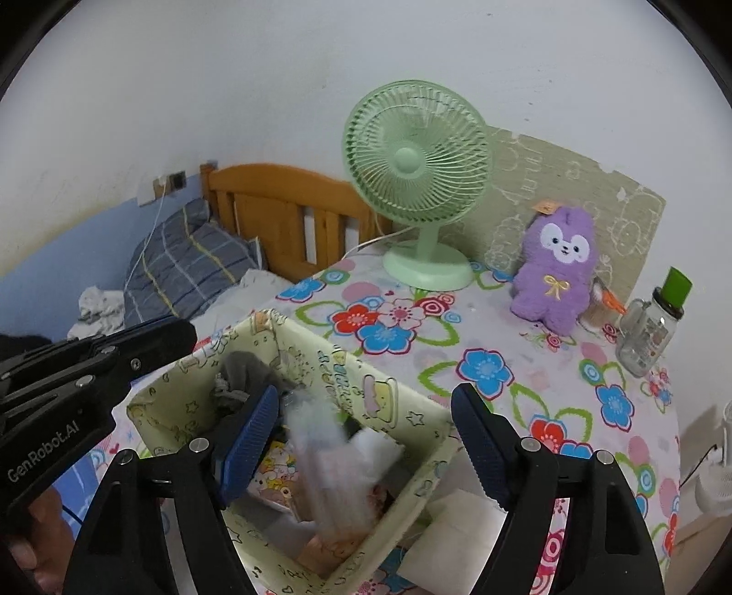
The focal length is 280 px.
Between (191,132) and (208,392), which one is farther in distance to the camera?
(191,132)

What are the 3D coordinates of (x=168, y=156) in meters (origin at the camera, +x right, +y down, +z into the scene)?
(-0.856, -0.690, 0.872)

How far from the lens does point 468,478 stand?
0.22 metres

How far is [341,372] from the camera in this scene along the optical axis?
0.21 meters

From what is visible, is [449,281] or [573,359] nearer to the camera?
[573,359]

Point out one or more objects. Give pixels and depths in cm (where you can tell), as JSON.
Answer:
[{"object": "pale yellow cartoon-print fabric bin", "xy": [389, 403], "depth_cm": 19.6}, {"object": "green cap", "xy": [676, 288]}, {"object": "green desk fan", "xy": [419, 182], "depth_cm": 32.9}, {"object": "purple plush toy", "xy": [555, 270], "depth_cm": 35.8}, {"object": "grey cloth", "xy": [242, 371], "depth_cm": 20.4}]

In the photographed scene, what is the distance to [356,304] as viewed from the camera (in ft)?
1.39

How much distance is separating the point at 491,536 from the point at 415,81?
0.48 m

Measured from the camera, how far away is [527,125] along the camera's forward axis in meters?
0.36

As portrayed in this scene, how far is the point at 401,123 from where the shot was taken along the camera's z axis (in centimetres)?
29.3

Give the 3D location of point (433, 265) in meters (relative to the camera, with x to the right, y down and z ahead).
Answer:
(0.122, -0.084, 0.482)

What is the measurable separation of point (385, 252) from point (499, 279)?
0.23 m

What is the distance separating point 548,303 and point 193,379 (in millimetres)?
464

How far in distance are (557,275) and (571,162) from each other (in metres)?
0.22

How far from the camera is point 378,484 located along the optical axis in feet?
0.58

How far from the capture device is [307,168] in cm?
71.1

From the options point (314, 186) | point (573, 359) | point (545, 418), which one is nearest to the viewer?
point (545, 418)

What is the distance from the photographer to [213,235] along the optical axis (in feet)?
2.98
